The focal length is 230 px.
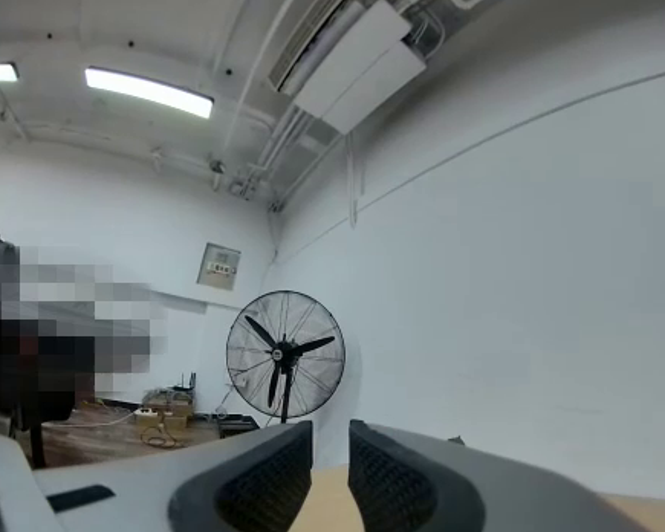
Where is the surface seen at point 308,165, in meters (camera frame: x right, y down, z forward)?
(-0.265, -1.109, 2.521)

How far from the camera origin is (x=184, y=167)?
8.235 ft

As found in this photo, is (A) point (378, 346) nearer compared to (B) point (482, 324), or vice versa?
(B) point (482, 324)

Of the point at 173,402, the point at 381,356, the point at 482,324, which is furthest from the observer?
the point at 173,402

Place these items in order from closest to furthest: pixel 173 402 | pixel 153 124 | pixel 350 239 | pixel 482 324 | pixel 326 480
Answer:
pixel 326 480
pixel 482 324
pixel 350 239
pixel 173 402
pixel 153 124

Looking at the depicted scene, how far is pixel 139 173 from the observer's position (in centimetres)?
228.9

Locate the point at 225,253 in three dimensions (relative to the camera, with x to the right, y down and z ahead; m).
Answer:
(-1.290, -0.184, 2.694)

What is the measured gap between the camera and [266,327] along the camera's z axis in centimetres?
131.4

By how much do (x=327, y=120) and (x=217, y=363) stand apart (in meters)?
2.64

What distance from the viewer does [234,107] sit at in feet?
6.46

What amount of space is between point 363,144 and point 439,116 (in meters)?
0.79

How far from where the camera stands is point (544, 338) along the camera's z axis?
0.53m

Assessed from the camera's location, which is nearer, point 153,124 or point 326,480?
point 326,480

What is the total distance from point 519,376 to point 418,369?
0.40 meters

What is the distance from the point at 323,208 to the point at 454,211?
1.35 m

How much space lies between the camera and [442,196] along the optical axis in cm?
106.0

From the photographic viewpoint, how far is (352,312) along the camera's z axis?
1.35 metres

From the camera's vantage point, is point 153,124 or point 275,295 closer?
point 275,295

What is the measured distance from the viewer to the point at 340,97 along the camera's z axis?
1.50 metres

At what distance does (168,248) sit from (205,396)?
1744mm

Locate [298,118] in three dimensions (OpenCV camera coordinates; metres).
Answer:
(-0.292, -1.320, 1.947)

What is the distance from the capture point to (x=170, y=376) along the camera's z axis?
2053 mm

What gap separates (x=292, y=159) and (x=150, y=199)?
5.592 ft
